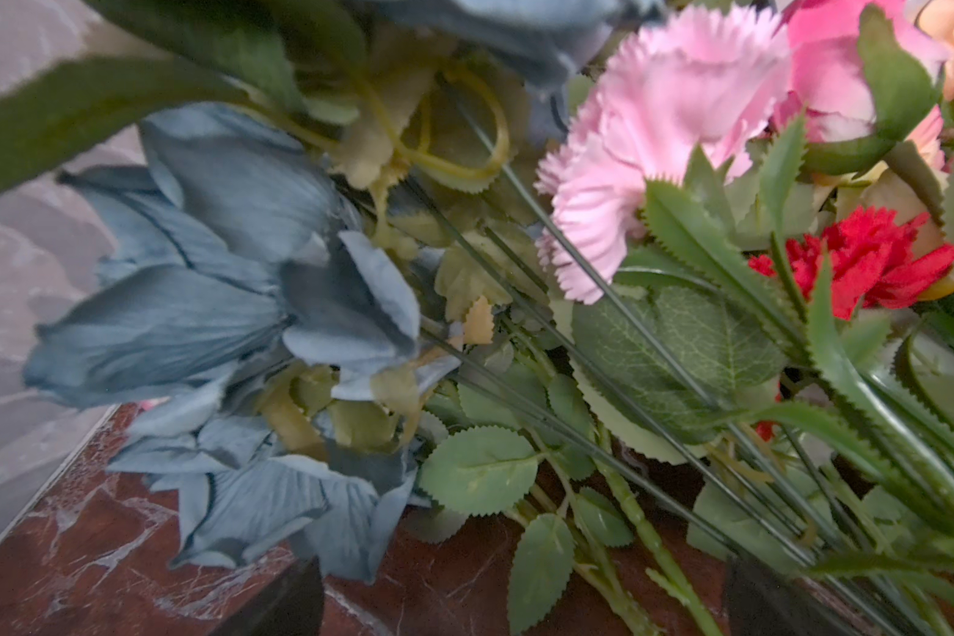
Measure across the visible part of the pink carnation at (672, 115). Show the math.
Actual size ≈ 5.8 cm
Edges: (553, 211), (782, 27)
Size in the image = sqrt((782 - 553)^2 + (211 - 27)^2) = 294 px
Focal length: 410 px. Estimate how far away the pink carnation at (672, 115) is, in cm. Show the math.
Depth = focal length * actual size / size in the image = 410 * 5.8 / 294 = 8.1 cm
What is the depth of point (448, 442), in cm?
14.8
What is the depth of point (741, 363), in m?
0.103
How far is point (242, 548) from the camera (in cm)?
11.1
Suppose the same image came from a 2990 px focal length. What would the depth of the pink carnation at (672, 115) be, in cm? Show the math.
Depth = focal length * actual size / size in the image = 2990 * 5.8 / 294 = 59.0 cm
